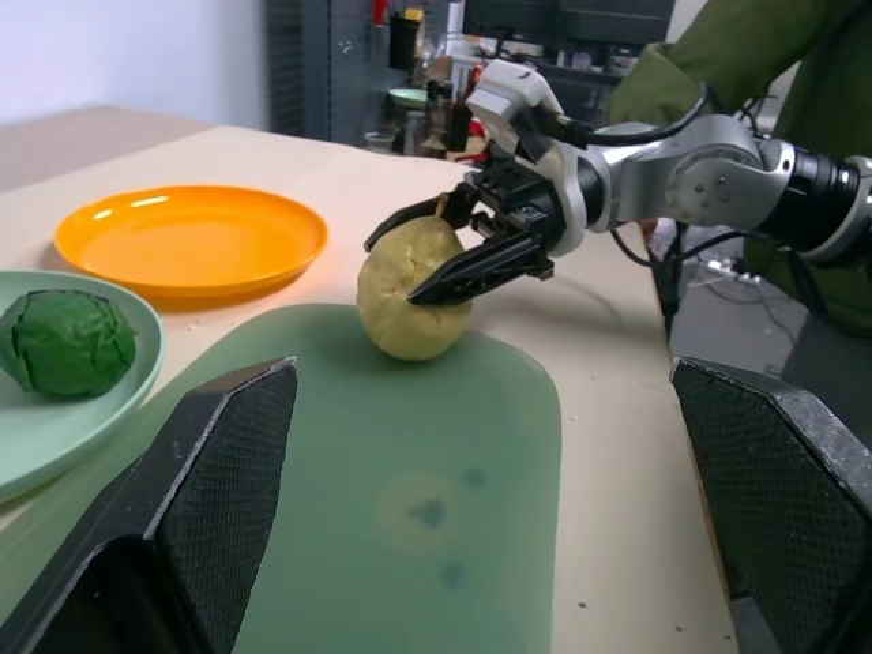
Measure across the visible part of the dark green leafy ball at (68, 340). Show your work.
Real size ≈ 5.4 cm
Edges: (68, 290), (68, 397)
Size in pixels = 397 - 290 = 107 px
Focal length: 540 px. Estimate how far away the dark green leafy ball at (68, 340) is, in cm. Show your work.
Distance from the camera = focal length · real size / size in pixels = 540 · 5.4 / 107 = 27.3 cm
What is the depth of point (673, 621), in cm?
20.6
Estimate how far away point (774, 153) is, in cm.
31.5
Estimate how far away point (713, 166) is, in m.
0.31
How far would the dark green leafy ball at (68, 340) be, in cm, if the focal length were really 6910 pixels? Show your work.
Distance from the camera = focal length · real size / size in pixels = 6910 · 5.4 / 107 = 348.7 cm
